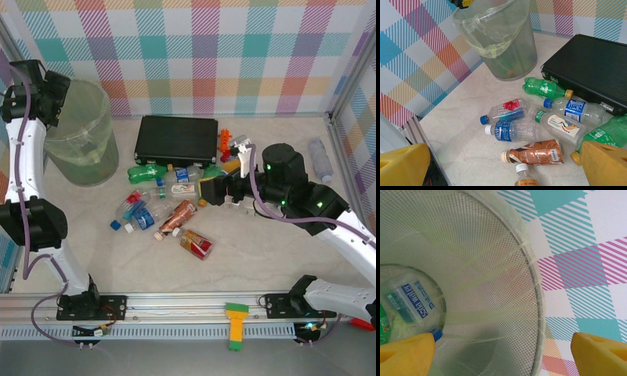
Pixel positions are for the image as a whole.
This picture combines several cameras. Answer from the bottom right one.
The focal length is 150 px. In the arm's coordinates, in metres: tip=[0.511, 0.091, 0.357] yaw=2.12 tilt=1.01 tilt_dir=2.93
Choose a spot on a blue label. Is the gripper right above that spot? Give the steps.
Blue label: pixel (410, 302)
Where the gripper would land: (389, 324)
Offset right in the image ≈ 0.031 m
Offset up in the image ≈ 0.042 m
Image right, in the arm's axes = (cos(yaw), sin(yaw)) = (cos(2.12), sin(2.12)) = (-0.522, 0.853)
Image up, in the arm's axes = (-sin(yaw), cos(yaw)) = (-0.853, -0.522)
Move = offset right · image right + offset up · image up = 0.031 · (-0.522, 0.853) + 0.042 · (-0.853, -0.522) = (-0.052, 0.005) m
New position = tip + move = (0.511, 0.091) + (-0.052, 0.005) = (0.459, 0.096) m
Distance to move = √((-0.052)² + 0.005²) = 0.052 m
Lined up (within 0.02 m)? 0.052 ≥ 0.02, so no
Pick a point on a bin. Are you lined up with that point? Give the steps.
Bin: pixel (534, 287)
Where the gripper would land: (389, 324)
Offset right in the image ≈ 0.122 m
Offset up in the image ≈ 0.056 m
Image right, in the arm's axes = (cos(yaw), sin(yaw)) = (cos(2.12), sin(2.12)) = (-0.522, 0.853)
Image up, in the arm's axes = (-sin(yaw), cos(yaw)) = (-0.853, -0.522)
Move = offset right · image right + offset up · image up = 0.122 · (-0.522, 0.853) + 0.056 · (-0.853, -0.522) = (-0.111, 0.075) m
New position = tip + move = (0.511, 0.091) + (-0.111, 0.075) = (0.400, 0.166) m
Distance to move = √((-0.111)² + 0.075²) = 0.134 m
Lined up (within 0.02 m)? 0.134 ≥ 0.02, so no
